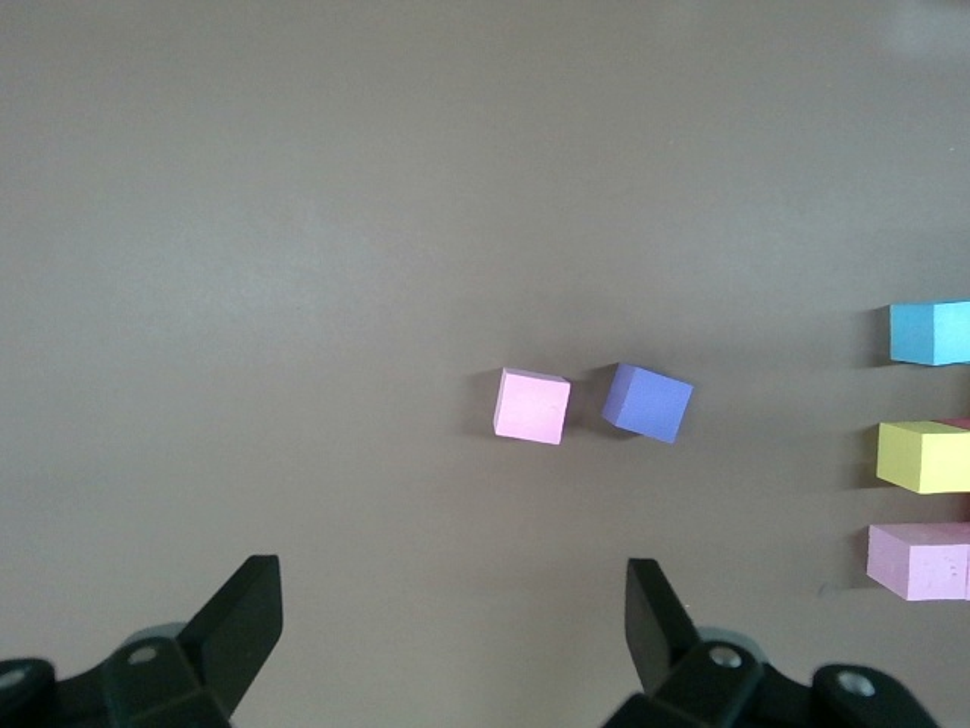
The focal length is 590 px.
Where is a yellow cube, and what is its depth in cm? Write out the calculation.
Pixel: (925, 455)
Opposite edges: (923, 422), (923, 493)
Span in the image = 493 - 422 = 71 px
Real span ≈ 7.6 cm
Depth = focal length × real span / span in the image = 590 × 7.6 / 71 = 63.2 cm
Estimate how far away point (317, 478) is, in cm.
61.5
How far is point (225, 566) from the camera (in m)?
0.619
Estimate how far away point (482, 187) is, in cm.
59.6
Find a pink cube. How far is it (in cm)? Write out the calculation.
Pixel: (531, 410)
Opposite edges: (497, 400), (564, 412)
Span in the image = √((564 - 497)² + (412 - 400)²) = 68 px
Real span ≈ 6.5 cm
Depth = focal length × real span / span in the image = 590 × 6.5 / 68 = 56.4 cm
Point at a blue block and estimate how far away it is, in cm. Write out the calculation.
Pixel: (644, 401)
Opposite edges: (609, 390), (682, 415)
Span in the image = √((682 - 609)² + (415 - 390)²) = 77 px
Real span ≈ 7.5 cm
Depth = focal length × real span / span in the image = 590 × 7.5 / 77 = 57.5 cm
